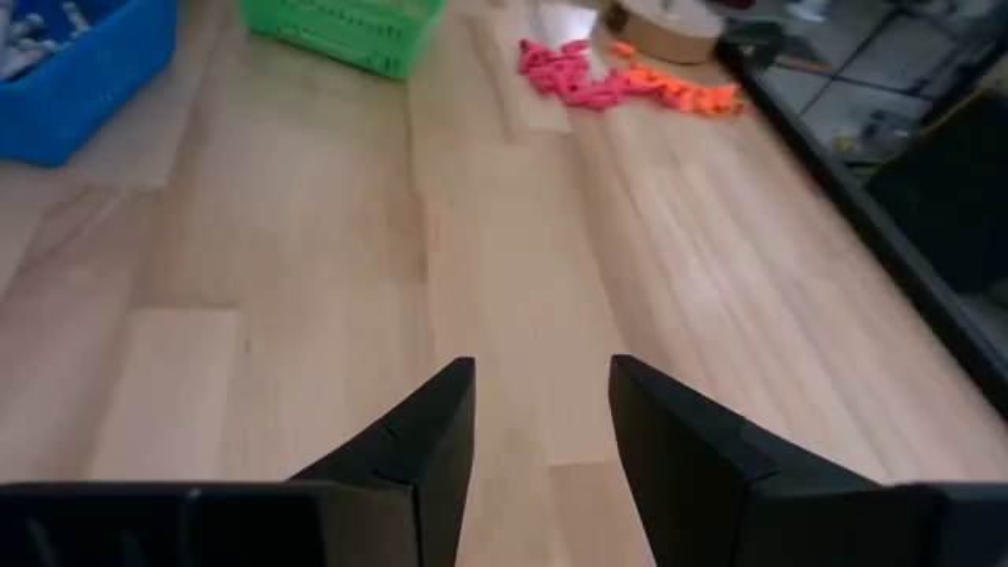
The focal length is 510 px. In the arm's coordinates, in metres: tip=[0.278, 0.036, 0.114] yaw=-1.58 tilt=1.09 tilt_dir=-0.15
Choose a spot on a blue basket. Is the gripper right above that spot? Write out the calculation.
Blue basket: pixel (65, 100)
Going straight down, the gripper lands at: (440, 537)
Gap right in the picture ≈ -0.205 m
Gap up in the picture ≈ 0.170 m
Picture right, in the arm's axes = (cos(yaw), sin(yaw)) = (cos(-1.58), sin(-1.58)) = (-0.009, -1.000)
Picture up, in the arm's axes = (-sin(yaw), cos(yaw)) = (1.000, -0.009)
Move = gap right × picture right + gap up × picture up = -0.205 × (-0.009, -1.000) + 0.170 × (1.000, -0.009) = (0.172, 0.203) m
Goal = tip + move = (0.278, 0.036) + (0.172, 0.203) = (0.450, 0.239) m
Distance to move = √(0.172² + 0.203²) = 0.266 m
Lined up (within 0.02 m)? 0.266 ≥ 0.02, so no
